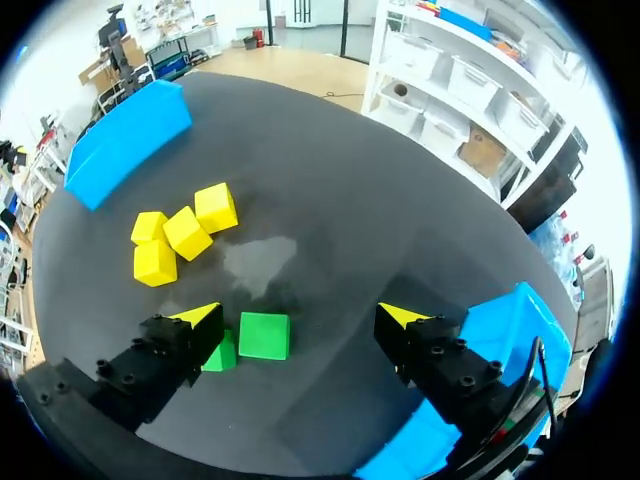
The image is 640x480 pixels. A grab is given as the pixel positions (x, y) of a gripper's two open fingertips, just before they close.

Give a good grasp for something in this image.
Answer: [[193, 202], [220, 244]]

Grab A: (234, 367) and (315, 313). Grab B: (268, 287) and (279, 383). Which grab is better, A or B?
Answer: B

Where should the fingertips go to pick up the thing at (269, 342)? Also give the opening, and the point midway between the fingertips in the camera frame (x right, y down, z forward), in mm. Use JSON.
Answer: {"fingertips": [[241, 306], [299, 365]], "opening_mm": 60, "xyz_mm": [-28, 72, 135]}

